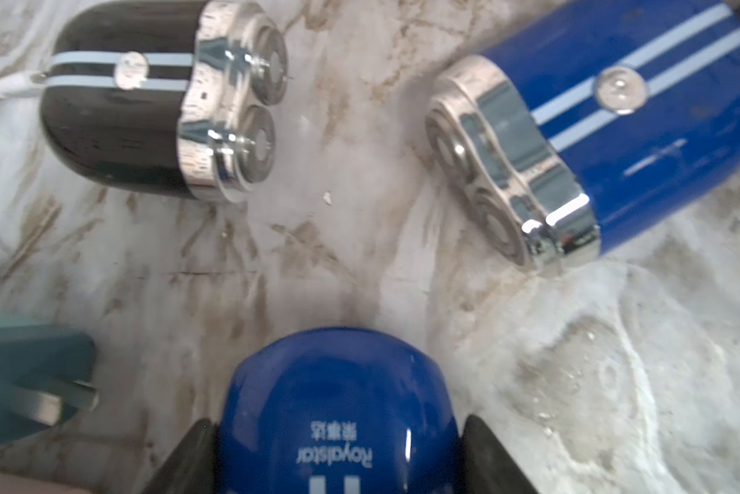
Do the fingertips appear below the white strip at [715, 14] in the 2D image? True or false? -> true
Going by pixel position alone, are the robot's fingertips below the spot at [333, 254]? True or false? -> true
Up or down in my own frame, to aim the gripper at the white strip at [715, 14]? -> up
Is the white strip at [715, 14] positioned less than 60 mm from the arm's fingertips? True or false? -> false
